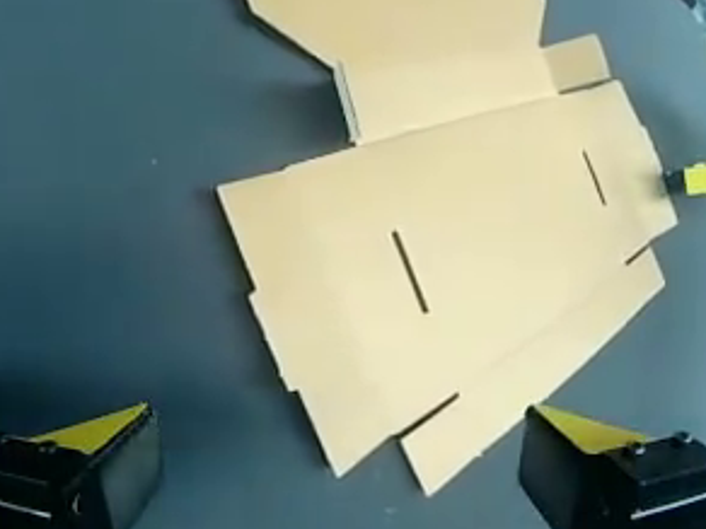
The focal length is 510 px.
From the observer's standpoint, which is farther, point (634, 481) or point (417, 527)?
point (417, 527)

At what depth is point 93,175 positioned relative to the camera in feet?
0.630

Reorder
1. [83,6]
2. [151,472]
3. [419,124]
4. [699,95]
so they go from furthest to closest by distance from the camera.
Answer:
[699,95], [419,124], [83,6], [151,472]

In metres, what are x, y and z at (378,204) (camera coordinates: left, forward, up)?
(-0.013, 0.257, 0.030)

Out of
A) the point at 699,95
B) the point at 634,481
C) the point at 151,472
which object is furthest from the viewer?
the point at 699,95

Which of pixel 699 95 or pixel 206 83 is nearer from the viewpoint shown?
pixel 206 83

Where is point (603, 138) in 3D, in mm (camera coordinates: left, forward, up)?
(-207, 376, 101)

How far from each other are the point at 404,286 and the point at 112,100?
16.7 centimetres

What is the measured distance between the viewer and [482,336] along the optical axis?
0.277 meters

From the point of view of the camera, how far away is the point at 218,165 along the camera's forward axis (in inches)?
8.67

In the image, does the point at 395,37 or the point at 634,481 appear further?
the point at 395,37

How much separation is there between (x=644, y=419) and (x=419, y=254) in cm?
25.7

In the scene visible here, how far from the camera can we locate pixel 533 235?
0.311 metres

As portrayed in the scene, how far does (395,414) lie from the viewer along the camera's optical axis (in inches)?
9.56

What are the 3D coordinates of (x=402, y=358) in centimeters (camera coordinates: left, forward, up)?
(-2.5, 25.0, -4.7)

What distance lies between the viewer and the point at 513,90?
0.326 metres

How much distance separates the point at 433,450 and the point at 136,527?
5.92 inches

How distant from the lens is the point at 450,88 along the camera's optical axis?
0.974ft

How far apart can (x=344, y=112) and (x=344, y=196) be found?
4.7 centimetres

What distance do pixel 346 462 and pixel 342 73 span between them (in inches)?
7.70

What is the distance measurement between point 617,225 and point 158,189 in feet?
1.091

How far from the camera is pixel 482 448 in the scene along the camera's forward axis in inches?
10.49

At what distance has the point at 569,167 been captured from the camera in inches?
13.51
